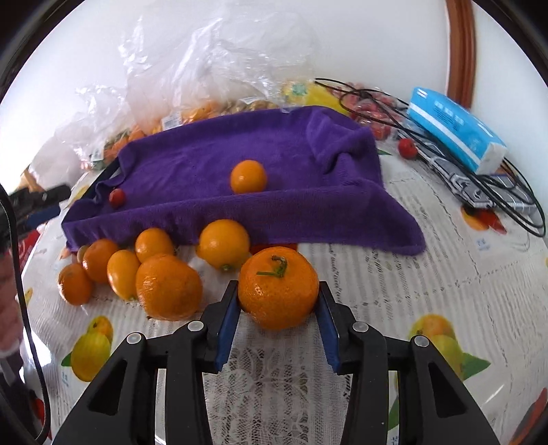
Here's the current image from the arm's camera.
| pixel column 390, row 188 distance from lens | 182 mm |
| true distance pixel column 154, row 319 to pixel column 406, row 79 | 614 mm |
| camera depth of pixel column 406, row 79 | 330 mm |
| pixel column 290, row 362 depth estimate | 100 mm |
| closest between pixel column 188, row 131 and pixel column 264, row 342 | pixel column 264, row 342 |
